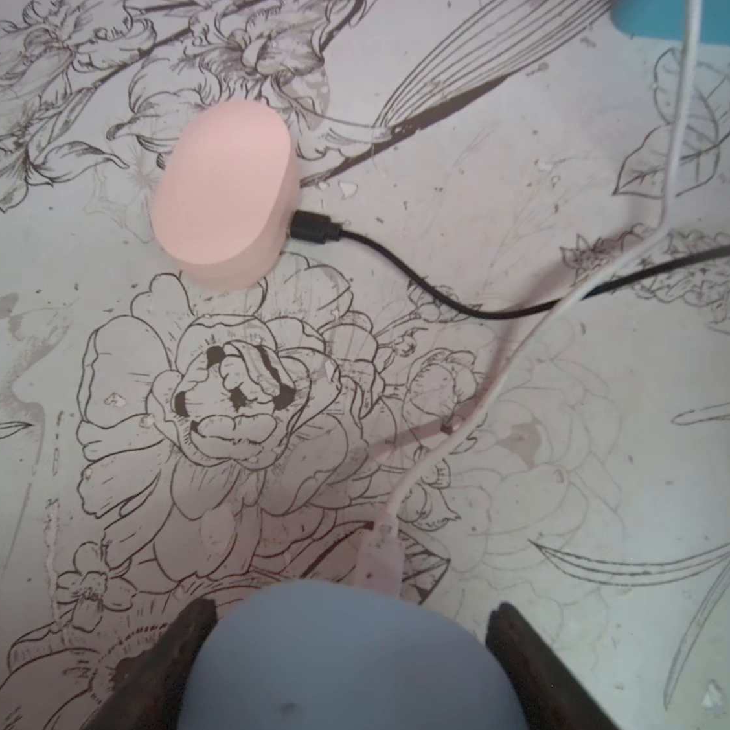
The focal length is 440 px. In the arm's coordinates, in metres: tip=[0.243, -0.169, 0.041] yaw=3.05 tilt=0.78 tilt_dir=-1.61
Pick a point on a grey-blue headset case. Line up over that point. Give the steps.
Grey-blue headset case: pixel (352, 692)
Going straight down, the gripper lands at: (354, 626)
Offset right in the image ≈ 0.001 m
Offset up in the image ≈ -0.004 m
Image right, in the arm's axes = (cos(yaw), sin(yaw)) = (cos(3.05), sin(3.05)) = (-0.996, 0.091)
Image up, in the arm's axes = (-sin(yaw), cos(yaw)) = (-0.091, -0.996)
Move = offset right × image right + offset up × image up = 0.001 × (-0.996, 0.091) + (-0.004) × (-0.091, -0.996) = (-0.001, 0.004) m
Target = tip + move = (0.243, -0.169) + (-0.001, 0.004) = (0.242, -0.165) m
Distance to move = √((-0.001)² + 0.004²) = 0.004 m
Lined up before moving (within 0.02 m)? 0.004 < 0.02, so yes
